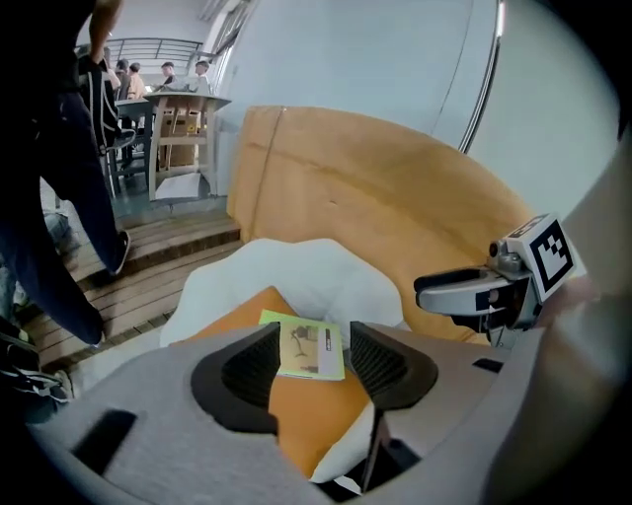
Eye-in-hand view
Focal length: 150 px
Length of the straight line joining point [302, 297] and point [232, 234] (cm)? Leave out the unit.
81.2
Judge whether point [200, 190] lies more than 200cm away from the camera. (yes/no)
No.
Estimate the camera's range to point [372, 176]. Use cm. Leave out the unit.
46.3
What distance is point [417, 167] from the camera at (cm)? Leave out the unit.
37.0
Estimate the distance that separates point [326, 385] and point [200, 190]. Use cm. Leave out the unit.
155.9
